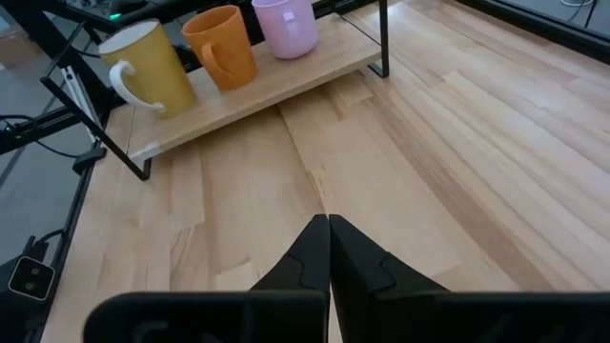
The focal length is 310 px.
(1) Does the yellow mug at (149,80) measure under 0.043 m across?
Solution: no
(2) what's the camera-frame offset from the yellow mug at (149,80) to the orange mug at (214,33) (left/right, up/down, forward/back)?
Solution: right 0.096 m, then up 0.057 m, then back 0.016 m
